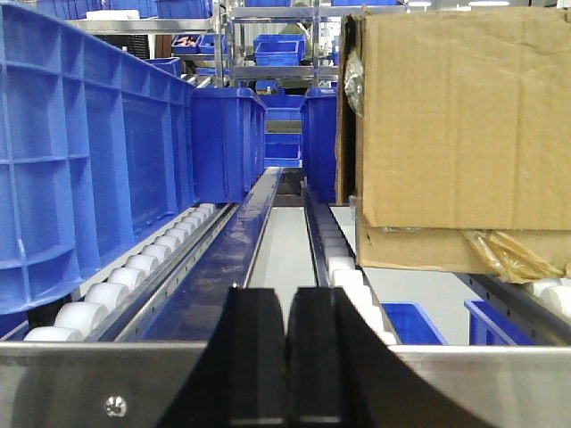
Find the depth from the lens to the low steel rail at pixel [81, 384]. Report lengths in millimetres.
205 millimetres.

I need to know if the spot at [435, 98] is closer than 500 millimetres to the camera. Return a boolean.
True

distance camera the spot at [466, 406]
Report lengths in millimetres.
199 millimetres.

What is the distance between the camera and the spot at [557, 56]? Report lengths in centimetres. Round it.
29 centimetres.

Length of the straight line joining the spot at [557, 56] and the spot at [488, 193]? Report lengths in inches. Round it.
4 inches.

